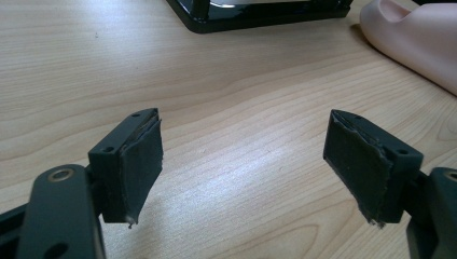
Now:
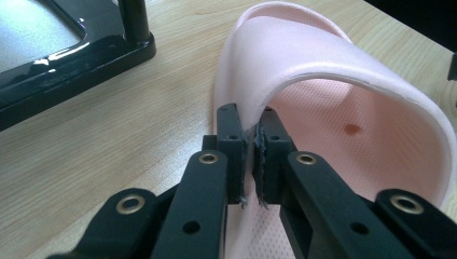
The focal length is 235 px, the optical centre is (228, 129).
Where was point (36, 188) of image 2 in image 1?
[322, 42]
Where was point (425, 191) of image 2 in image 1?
out of view
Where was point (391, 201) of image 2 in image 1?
on the gripper
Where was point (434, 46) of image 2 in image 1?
out of view
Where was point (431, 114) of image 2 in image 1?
out of view
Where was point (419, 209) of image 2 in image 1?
on the gripper
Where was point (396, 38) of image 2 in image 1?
out of view
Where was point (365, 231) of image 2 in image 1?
on the gripper
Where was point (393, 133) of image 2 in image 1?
out of view
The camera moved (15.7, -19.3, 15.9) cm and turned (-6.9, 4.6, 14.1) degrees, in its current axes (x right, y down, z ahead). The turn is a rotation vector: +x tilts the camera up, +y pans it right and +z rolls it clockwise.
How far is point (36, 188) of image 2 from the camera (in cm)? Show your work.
Same point in image 1: (322, 42)
Lens distortion: small
Corrected for the turn = (322, 42) rotated by (6.9, -4.6, -14.1) degrees = (278, -8)
Parallax in x = 278 - 36 = 242 px
Pixels from centre = 278 - 228 = 50 px
Depth = (focal length · move right - pixels from centre · move ahead) / parallax = (235 · 15.7 - 50 · 15.9) / 242 = (3689.5 - 795) / 242 = 2894.5 / 242 = 12.0 cm
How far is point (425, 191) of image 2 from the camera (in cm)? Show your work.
Same point in image 1: out of view, so can't triangulate
Depth ≈ 10.8 cm
